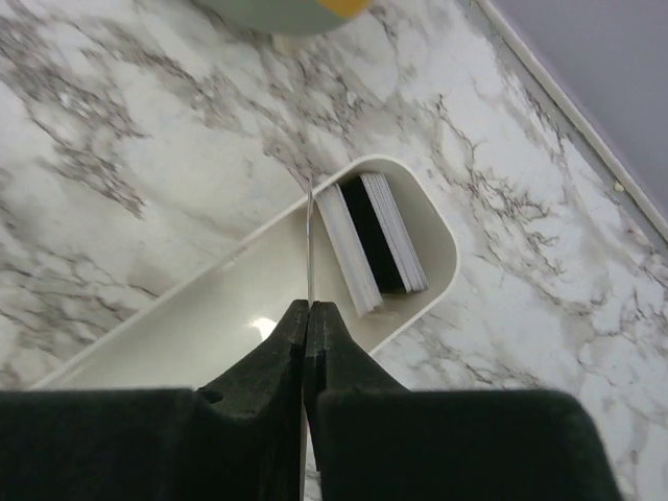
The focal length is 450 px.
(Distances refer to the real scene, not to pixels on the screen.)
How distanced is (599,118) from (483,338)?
0.821 ft

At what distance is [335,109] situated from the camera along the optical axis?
36.0cm

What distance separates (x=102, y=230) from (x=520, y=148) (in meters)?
0.353

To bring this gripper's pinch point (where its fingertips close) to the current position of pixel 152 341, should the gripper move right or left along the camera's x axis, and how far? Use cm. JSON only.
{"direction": "left", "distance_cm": 11.6}

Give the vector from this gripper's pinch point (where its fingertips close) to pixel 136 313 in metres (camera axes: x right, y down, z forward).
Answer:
(-0.126, 0.023, 0.154)

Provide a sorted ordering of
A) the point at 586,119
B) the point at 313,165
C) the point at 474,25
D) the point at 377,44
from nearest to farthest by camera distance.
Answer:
1. the point at 313,165
2. the point at 377,44
3. the point at 474,25
4. the point at 586,119

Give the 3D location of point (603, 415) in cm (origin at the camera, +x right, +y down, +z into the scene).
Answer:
(25.4, 15.6, 42.0)

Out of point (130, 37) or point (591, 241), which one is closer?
point (130, 37)

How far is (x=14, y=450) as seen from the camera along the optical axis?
3.1cm

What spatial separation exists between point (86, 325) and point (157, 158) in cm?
12.2

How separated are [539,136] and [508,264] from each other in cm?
12.7

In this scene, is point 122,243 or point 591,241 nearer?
point 122,243

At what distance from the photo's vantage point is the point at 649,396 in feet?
1.443

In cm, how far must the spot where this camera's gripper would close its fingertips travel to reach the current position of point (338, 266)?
20.0

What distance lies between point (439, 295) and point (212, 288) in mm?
165

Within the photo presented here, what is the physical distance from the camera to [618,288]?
1.435ft

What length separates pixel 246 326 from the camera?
0.325 meters

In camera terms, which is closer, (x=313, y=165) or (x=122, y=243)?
(x=122, y=243)

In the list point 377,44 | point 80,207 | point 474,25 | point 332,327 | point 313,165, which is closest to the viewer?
point 332,327

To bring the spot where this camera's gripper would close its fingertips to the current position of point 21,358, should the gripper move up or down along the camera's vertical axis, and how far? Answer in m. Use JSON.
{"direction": "down", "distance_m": 0.049}

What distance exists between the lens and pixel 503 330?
1.289 ft

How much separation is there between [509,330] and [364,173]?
0.195m

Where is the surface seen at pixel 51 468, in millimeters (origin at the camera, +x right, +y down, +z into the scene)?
(-19, 15, 30)

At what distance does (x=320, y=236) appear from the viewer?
34.8 cm

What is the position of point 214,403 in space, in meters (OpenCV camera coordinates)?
(-0.018, 0.023, 0.069)

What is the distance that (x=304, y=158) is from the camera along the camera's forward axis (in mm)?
349

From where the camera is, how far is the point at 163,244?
1.025 feet
